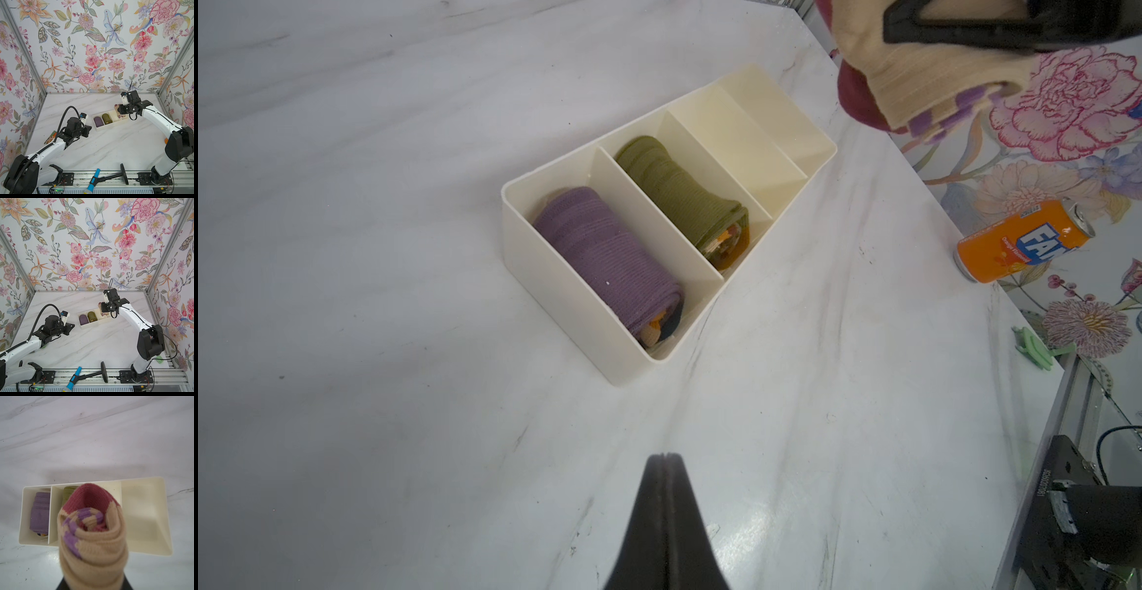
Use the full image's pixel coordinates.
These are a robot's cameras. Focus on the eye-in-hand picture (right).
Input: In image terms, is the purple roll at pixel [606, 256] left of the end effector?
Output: yes
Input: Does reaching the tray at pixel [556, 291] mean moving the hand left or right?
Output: My answer: left.
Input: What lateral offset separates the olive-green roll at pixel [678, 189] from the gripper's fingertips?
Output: Maybe 1.1cm to the right.
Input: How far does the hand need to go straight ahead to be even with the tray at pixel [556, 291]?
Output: Still 10.9cm.
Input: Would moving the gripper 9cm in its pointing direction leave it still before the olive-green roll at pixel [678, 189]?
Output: yes
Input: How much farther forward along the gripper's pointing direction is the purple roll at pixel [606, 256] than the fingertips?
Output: Looks like 11.6cm.
